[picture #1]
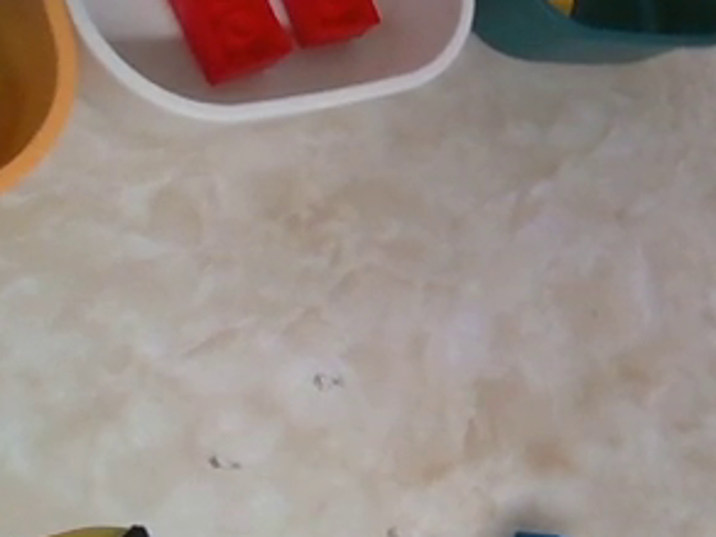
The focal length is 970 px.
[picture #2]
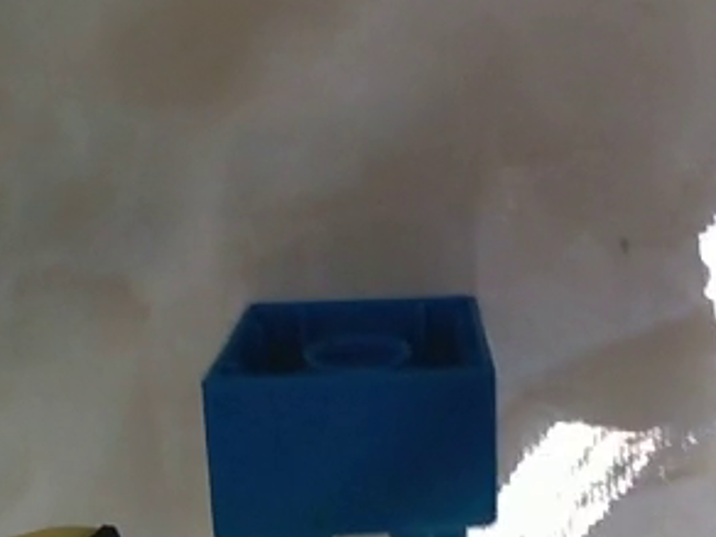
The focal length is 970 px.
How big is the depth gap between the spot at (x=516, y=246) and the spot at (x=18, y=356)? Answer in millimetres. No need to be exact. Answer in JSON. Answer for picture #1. {"result_mm": 103}
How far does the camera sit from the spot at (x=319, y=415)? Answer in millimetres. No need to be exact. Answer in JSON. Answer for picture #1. {"result_mm": 405}
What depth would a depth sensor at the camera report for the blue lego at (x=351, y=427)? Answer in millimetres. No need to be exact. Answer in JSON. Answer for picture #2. {"result_mm": 106}
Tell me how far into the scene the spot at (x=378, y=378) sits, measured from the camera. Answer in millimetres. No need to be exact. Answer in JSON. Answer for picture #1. {"result_mm": 420}
